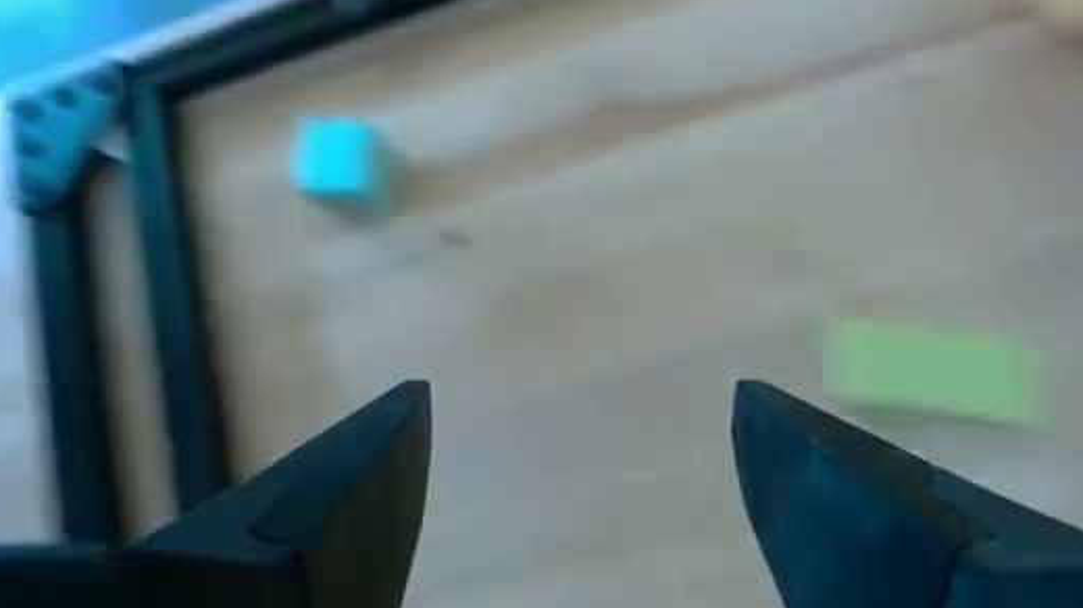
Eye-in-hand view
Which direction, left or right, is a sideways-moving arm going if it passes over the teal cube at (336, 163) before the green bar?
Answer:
Right.
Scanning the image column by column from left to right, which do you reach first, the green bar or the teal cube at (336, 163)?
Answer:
The teal cube.
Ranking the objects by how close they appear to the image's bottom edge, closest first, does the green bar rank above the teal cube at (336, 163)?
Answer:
Yes.
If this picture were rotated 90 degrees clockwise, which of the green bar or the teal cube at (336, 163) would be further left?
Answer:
The green bar.
